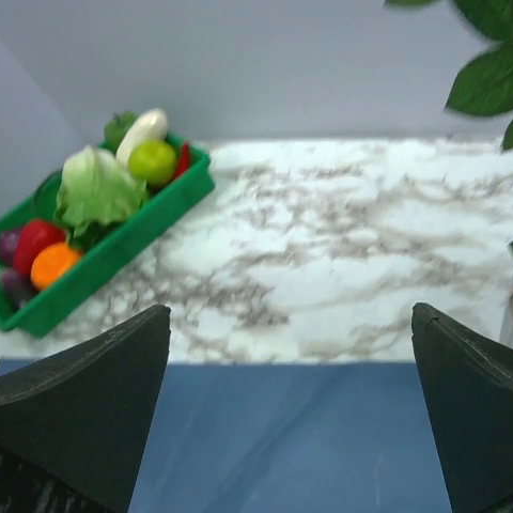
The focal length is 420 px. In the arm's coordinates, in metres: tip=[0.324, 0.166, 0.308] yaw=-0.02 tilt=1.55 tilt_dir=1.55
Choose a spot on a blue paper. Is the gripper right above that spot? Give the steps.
Blue paper: at (250, 438)
Where the gripper would land: (391, 480)
Error right in the image ≈ -0.137 m
Error up in the image ≈ 0.047 m
Image right, in the arm's axes = (cos(yaw), sin(yaw)) = (cos(-0.02), sin(-0.02)) = (1.000, -0.020)
Image up, in the arm's axes = (-sin(yaw), cos(yaw)) = (0.020, 1.000)
Move = error right · image right + error up · image up = -0.137 · (1.000, -0.020) + 0.047 · (0.020, 1.000) = (-0.136, 0.050) m
New position = tip + move = (0.324, 0.166) + (-0.136, 0.050) = (0.188, 0.216) m
Distance to move = √((-0.136)² + 0.050²) = 0.145 m
Lined up (within 0.02 m)? 0.145 ≥ 0.02, so no
